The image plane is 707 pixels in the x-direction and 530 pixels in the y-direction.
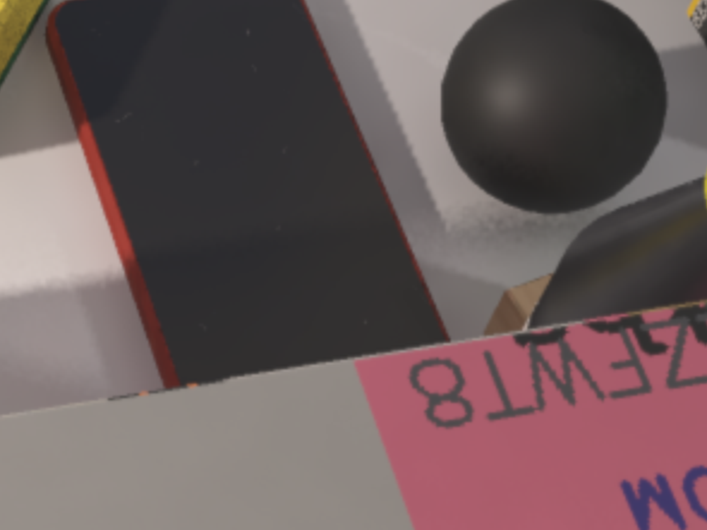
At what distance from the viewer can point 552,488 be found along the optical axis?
10.57 inches

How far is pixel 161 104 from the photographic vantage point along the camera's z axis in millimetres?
534

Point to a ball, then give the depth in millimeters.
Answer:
[554,101], 507 millimeters

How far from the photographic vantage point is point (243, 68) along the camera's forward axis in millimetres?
547

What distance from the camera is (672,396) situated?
28.1 centimetres

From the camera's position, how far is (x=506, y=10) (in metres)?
0.52

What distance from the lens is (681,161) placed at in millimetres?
572
